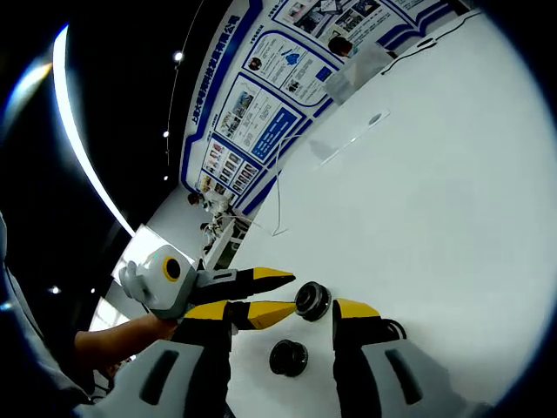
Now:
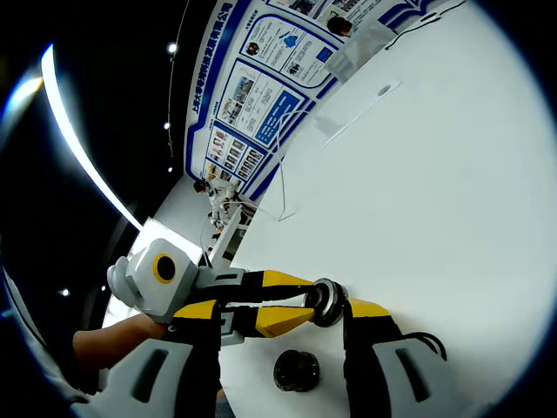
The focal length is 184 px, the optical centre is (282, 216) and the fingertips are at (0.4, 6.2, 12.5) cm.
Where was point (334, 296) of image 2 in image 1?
[319, 296]
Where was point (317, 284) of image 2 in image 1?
[306, 286]
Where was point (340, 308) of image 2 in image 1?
[325, 305]
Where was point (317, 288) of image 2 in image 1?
[306, 289]
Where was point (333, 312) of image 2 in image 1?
[318, 307]
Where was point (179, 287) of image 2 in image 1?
[183, 286]
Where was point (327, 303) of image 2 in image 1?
[314, 301]
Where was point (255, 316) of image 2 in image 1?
[247, 310]
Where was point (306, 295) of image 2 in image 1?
[297, 295]
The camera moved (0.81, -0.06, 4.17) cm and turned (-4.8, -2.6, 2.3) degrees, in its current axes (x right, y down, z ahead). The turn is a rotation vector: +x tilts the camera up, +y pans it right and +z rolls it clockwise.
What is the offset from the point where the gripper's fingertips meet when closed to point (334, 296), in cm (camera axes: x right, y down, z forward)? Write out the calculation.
Match in image 1: (319, 296)
Lens distortion: small
Without the rotation = (319, 296) rotated by (4.8, 2.6, -2.3) degrees = (329, 277)
Shift in y = 277 - 296 = -19 px
Pixels from centre = 277 - 216 = 61 px
Depth = (focal length * move down - pixels from centre * move ahead) / shift = (184 * (-0.06) - 61 * 4.17) / (-19) = (-11.04 - 254.37) / (-19) = -265.41 / (-19) = 14.0 cm
Right of the camera ≈ 4.3 cm
Down from the camera ≈ 6.7 cm
Offset = (right, down, depth) - fingertips = (4.3, 6.7, 14.0) - (0.4, 6.2, 12.5) = (3.9, 0.5, 1.5) cm
Would the fingertips close on that exact spot? maybe
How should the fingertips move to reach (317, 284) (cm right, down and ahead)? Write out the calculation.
Match in image 1: (306, 286)
Lens distortion: too large to triangulate
Depth by eye ≈ 15.6 cm
Right of the camera ≈ 3.2 cm
Down from the camera ≈ 6.2 cm
Offset = (right, down, depth) - fingertips = (3.2, 6.2, 15.6) - (0.4, 6.2, 12.5) = (2.8, 0.0, 3.1) cm
Would the fingertips close on that exact spot? no
